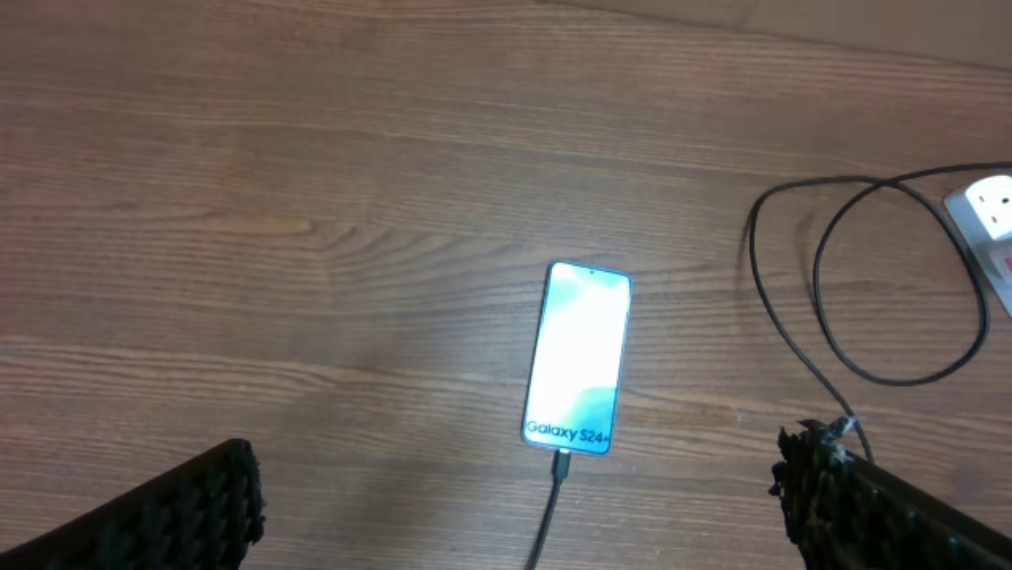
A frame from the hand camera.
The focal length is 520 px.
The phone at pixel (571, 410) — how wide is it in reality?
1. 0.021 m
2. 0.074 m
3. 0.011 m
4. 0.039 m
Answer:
2
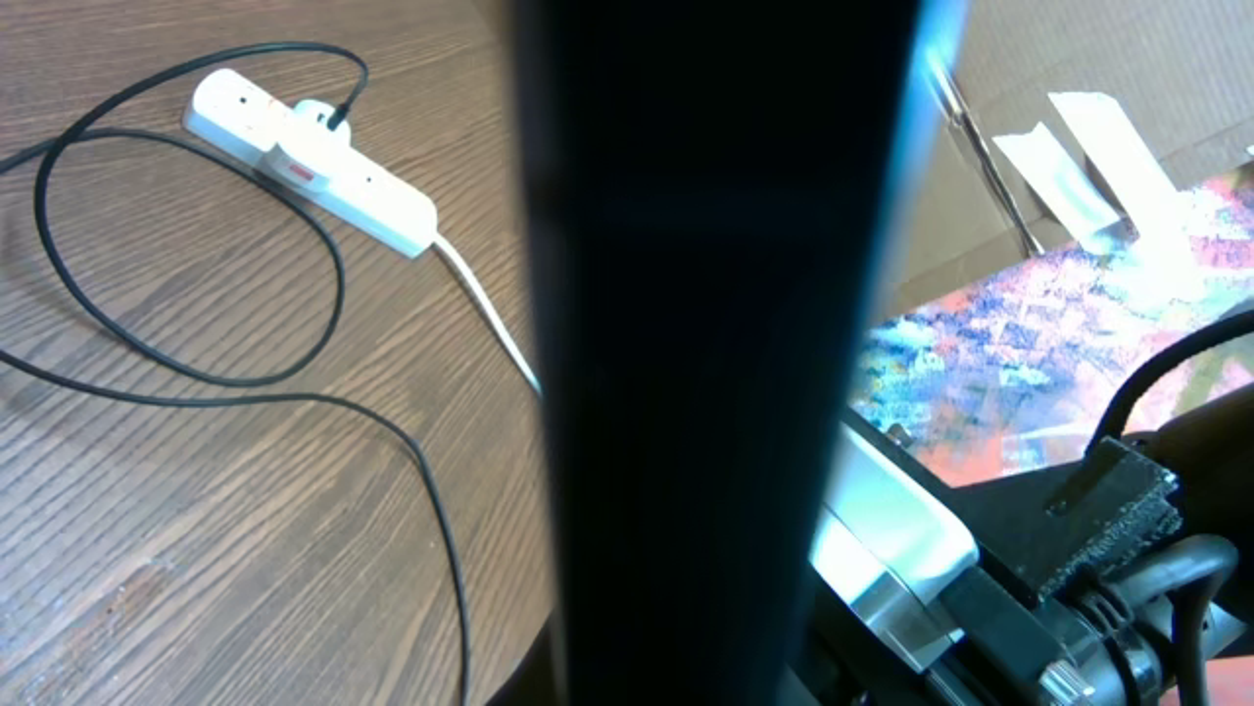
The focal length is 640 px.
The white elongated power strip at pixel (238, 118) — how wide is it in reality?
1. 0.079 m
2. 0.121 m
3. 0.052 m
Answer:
3
